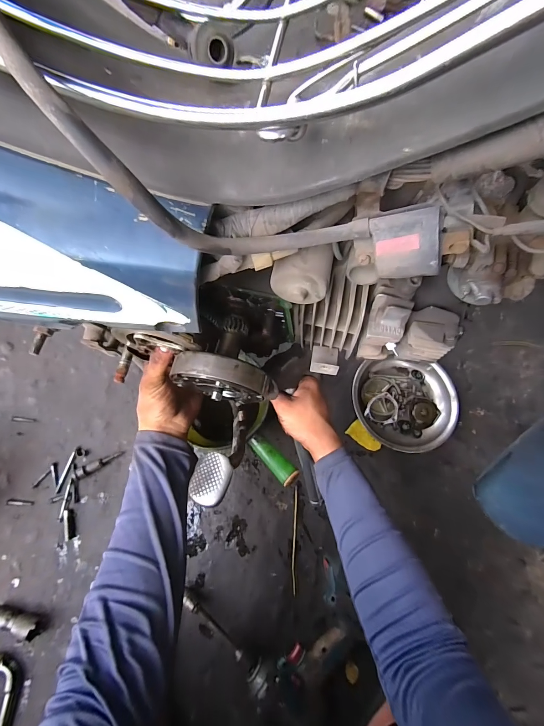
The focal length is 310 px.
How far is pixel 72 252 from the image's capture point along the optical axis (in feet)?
0.620

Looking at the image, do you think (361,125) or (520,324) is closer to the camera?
(361,125)

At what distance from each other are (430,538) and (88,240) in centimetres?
69.3

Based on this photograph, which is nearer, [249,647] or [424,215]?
[424,215]

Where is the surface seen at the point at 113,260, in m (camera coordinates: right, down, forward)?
(-0.100, -0.065, 0.194)

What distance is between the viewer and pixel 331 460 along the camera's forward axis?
381 mm

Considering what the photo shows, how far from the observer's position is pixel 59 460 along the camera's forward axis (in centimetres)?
59.0

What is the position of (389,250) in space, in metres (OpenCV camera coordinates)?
(0.076, -0.073, 0.201)

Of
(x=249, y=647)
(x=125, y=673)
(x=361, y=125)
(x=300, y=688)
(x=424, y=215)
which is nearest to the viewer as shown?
(x=361, y=125)

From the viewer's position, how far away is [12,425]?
611mm

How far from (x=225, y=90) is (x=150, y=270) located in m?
0.125

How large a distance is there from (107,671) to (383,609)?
26.5cm

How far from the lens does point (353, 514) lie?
0.360 m

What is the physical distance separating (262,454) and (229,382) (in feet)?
0.810

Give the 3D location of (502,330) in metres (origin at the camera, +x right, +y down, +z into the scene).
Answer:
(0.533, -0.074, 0.716)

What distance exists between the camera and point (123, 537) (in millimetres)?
309

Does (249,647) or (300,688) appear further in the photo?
(249,647)

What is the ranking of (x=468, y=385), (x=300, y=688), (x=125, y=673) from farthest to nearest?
(x=468, y=385)
(x=300, y=688)
(x=125, y=673)

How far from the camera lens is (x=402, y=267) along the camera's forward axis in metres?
0.203

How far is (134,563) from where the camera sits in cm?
29.4

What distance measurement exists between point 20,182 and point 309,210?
0.167m

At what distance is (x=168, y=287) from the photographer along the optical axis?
21.0 cm

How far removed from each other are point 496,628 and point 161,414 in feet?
2.249
